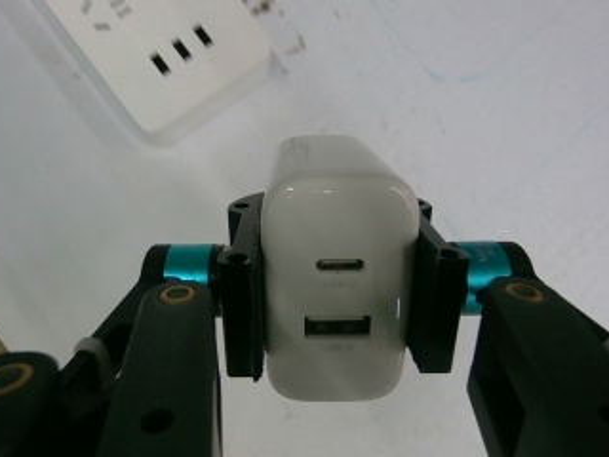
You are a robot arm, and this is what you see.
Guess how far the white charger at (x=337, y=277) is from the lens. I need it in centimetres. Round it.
9 cm

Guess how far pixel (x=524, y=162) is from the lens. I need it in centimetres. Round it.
28 cm

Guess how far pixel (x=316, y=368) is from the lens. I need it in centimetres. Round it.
10 cm

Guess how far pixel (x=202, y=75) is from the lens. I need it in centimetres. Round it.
22 cm

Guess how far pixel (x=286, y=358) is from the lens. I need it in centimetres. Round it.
10 cm

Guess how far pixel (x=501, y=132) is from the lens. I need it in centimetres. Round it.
28 cm

